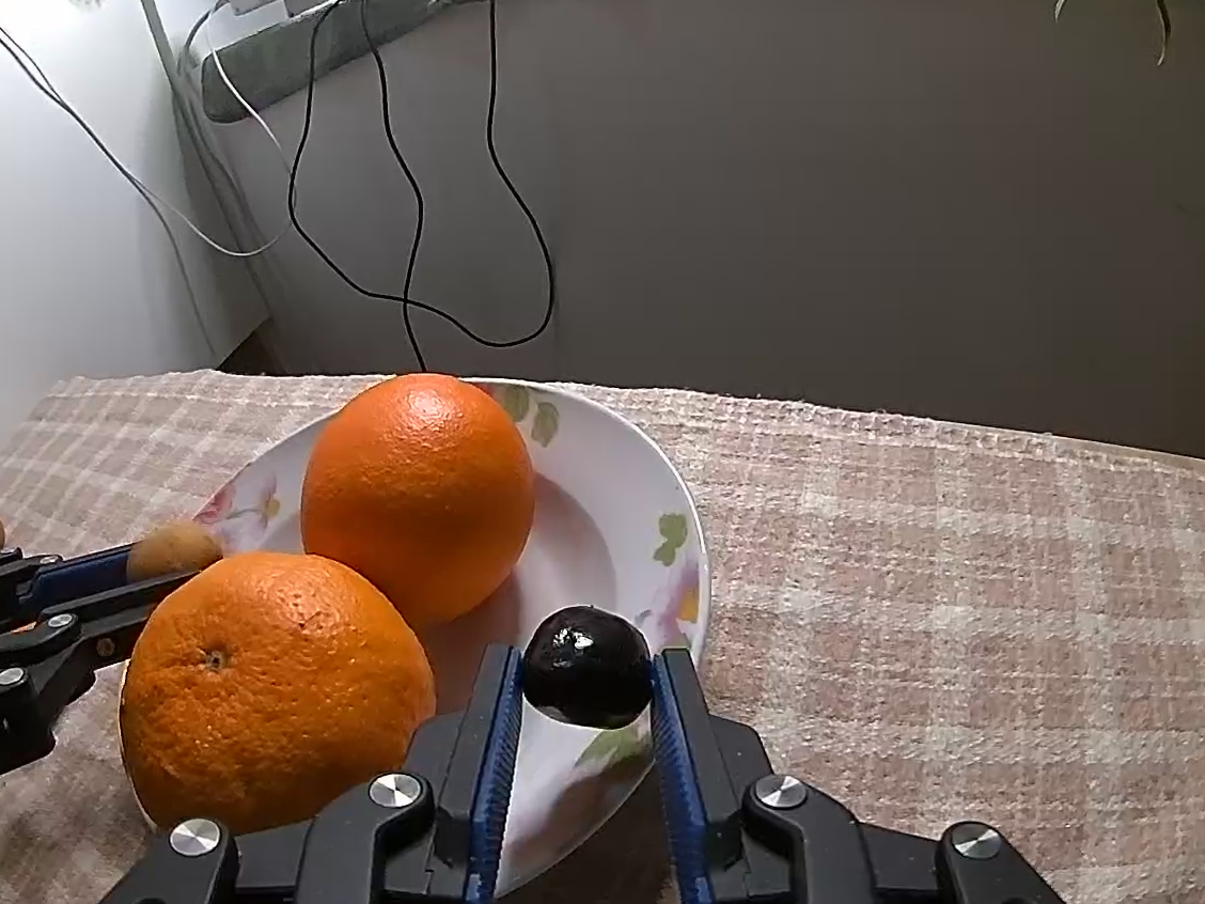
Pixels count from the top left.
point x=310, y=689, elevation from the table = 6.8 centimeters
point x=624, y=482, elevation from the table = 2.7 centimeters
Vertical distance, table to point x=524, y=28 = 12.4 centimeters
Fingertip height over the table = 4.2 centimeters
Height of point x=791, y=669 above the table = 0.0 centimeters
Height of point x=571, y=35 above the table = 11.2 centimeters
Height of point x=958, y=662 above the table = 0.0 centimeters
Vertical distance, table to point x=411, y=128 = 5.9 centimeters
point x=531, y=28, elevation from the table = 12.3 centimeters
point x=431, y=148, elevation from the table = 3.7 centimeters
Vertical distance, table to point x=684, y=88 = 6.1 centimeters
